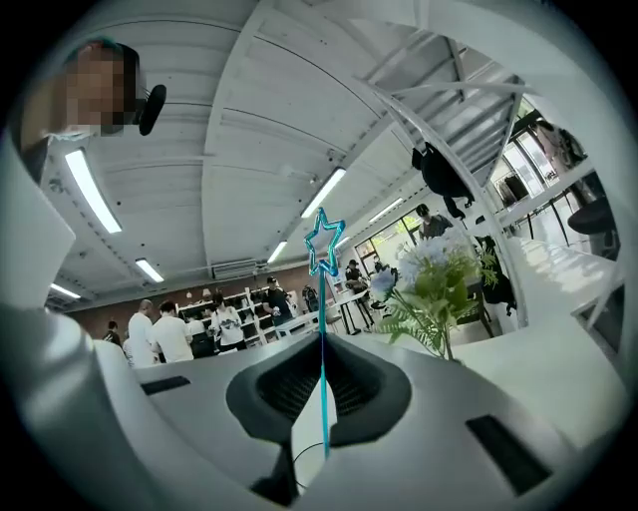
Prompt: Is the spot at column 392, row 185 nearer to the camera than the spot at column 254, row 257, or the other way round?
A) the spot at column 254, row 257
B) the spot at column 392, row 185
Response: B

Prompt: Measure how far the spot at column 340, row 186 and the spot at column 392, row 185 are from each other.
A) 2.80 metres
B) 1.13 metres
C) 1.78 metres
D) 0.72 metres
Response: C

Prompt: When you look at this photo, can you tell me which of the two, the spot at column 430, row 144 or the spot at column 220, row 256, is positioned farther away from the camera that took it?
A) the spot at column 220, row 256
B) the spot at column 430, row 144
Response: A

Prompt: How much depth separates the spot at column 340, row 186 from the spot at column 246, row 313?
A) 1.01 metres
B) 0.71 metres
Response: A

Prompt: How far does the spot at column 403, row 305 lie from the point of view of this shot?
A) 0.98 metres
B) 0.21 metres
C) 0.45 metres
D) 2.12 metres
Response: B

